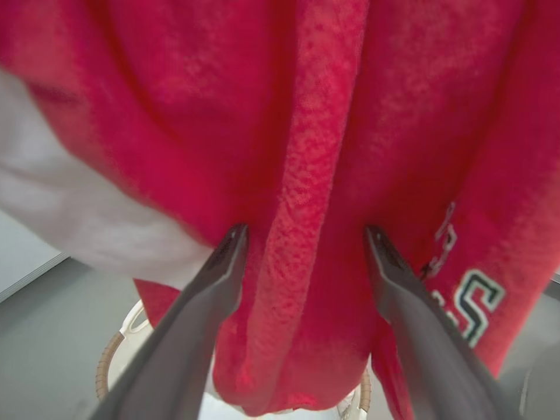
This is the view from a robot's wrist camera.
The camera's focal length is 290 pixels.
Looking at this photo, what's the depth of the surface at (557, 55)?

approximately 57 mm

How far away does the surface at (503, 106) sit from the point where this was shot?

approximately 70 mm

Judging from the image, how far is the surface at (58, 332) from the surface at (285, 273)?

approximately 613 mm

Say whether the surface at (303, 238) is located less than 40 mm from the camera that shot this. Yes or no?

no

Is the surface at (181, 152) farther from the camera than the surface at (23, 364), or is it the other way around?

the surface at (23, 364)

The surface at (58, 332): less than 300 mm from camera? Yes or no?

no

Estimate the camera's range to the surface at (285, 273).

approximately 90 mm

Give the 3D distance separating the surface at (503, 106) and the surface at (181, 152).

approximately 95 mm

